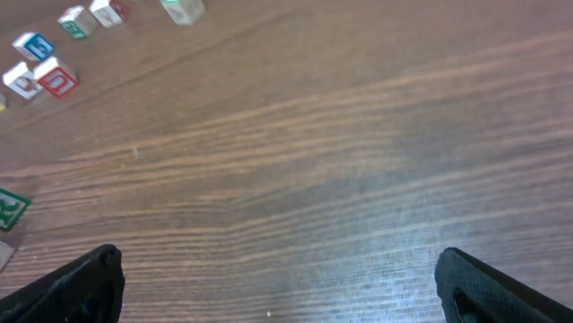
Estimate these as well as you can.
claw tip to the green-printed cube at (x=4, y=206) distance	28.9 centimetres
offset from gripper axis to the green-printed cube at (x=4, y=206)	23.7 centimetres to the left / 8.2 centimetres down
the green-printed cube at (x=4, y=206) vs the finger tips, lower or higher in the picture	higher
